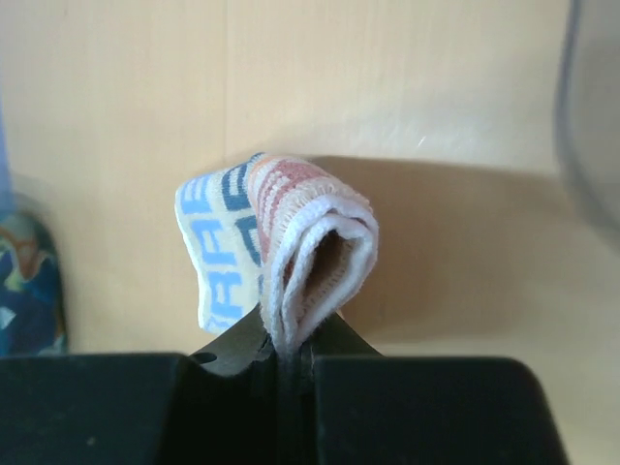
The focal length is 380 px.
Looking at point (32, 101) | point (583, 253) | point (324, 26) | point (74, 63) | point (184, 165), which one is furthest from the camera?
point (32, 101)

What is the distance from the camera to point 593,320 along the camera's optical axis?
16.4 cm

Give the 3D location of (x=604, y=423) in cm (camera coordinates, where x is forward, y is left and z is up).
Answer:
(16.8, -13.0, -8.3)

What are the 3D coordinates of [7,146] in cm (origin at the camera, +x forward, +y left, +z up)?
(57.7, 46.4, 13.5)

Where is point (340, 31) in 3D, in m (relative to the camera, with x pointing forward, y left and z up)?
(0.214, -0.016, 0.115)

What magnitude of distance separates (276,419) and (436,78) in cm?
17.3

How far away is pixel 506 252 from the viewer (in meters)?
0.180

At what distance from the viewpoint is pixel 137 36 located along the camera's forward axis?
0.332 m

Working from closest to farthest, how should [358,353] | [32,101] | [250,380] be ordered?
[250,380] < [358,353] < [32,101]

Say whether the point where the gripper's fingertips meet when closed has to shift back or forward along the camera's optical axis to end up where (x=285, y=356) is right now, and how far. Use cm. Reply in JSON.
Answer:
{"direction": "back", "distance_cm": 5.9}

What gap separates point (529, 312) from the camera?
0.179m

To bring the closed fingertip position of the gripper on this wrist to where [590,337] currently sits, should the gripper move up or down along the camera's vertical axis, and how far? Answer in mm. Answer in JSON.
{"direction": "down", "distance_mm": 26}

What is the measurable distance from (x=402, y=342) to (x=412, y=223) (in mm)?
70

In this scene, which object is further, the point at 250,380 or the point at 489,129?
the point at 489,129

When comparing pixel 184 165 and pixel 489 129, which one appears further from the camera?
pixel 184 165

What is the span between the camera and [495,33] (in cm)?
16.9

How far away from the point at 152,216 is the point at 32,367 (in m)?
0.350

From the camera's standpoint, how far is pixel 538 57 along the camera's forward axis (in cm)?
16.1

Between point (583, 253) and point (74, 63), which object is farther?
point (74, 63)

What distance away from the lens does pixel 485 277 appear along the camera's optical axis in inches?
7.38

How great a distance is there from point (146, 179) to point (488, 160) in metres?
0.296

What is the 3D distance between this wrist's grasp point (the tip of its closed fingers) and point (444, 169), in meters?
0.098

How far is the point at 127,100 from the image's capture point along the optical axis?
0.355 metres

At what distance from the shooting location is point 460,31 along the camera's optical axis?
0.177m

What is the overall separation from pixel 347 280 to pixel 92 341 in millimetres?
517

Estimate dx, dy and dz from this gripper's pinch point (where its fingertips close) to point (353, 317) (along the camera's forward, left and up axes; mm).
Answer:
(90, -31, -32)

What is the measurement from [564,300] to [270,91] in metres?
0.203
